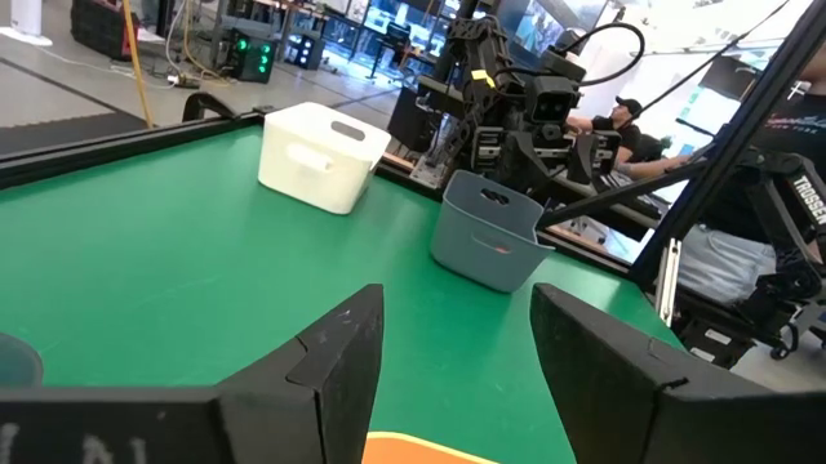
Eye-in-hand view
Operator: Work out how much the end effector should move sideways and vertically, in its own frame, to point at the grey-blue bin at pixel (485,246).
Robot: right: 6.9 centimeters; down: 12.3 centimeters
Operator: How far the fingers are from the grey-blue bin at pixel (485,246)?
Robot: 38.6 centimeters
